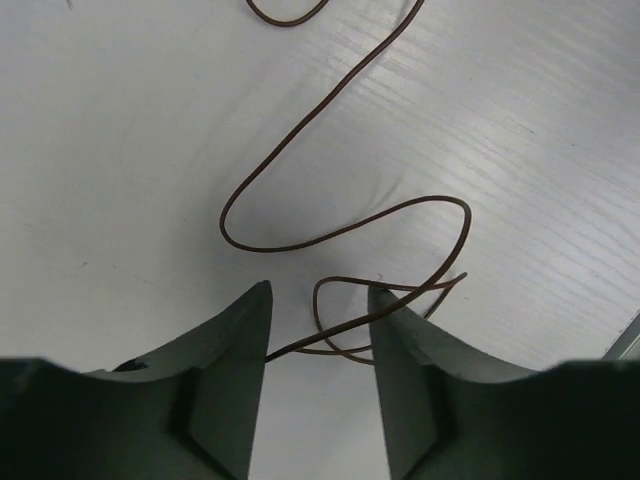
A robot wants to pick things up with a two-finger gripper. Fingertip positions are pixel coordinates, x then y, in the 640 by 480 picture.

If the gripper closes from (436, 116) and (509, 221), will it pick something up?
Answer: No

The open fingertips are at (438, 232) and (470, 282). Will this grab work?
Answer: No

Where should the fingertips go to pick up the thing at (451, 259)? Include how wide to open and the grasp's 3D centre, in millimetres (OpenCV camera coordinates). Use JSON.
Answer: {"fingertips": [[392, 266], [442, 306]], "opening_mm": 29, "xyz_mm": [40, 17, 165]}

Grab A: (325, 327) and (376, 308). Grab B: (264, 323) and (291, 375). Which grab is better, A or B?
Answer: B

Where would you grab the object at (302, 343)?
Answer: [[338, 295], [363, 339]]

